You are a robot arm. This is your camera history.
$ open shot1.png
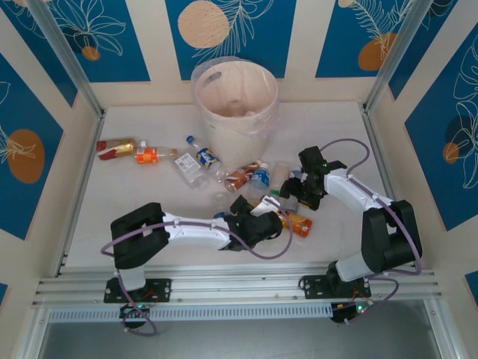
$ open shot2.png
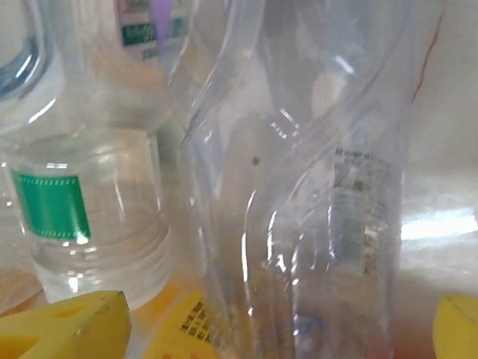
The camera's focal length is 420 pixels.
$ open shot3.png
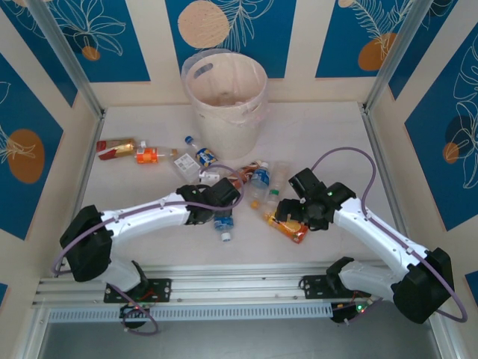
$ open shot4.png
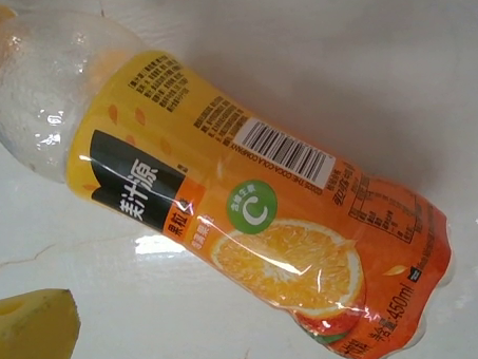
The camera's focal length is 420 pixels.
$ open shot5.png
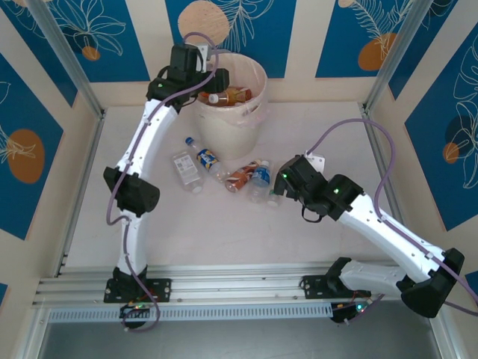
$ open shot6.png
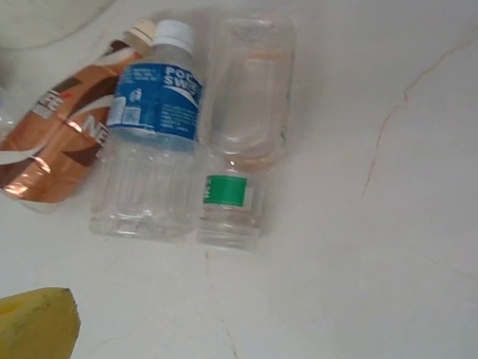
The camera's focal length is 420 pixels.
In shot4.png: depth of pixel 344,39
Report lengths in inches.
Approximately 6.3 inches.
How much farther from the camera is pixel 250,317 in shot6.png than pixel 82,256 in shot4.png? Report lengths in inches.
2.9 inches.
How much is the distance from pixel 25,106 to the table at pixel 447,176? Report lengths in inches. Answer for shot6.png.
Approximately 13.7 inches.
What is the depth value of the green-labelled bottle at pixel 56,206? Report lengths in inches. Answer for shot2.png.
Approximately 4.4 inches.
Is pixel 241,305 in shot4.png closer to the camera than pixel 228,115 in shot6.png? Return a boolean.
True
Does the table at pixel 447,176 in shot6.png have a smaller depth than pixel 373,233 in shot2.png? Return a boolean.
False
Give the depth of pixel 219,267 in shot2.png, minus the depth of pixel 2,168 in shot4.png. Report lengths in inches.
-2.4 inches.
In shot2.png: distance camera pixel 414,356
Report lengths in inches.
Approximately 5.8 inches.
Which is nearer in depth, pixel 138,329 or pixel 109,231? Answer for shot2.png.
Pixel 109,231.
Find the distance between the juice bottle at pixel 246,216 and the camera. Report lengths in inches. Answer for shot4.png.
Approximately 5.1 inches.
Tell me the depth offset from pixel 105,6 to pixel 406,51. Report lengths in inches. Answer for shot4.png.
Approximately -1.1 inches.
